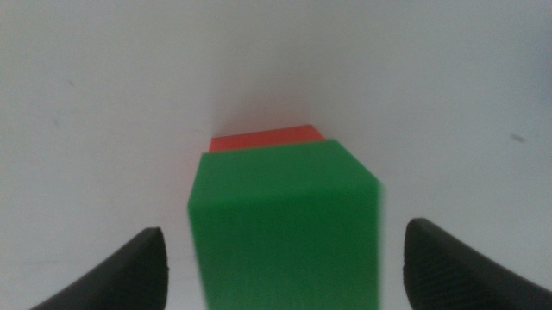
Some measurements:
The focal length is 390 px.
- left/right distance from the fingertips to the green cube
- left: 0.1 cm
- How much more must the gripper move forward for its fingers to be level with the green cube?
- around 1.0 cm
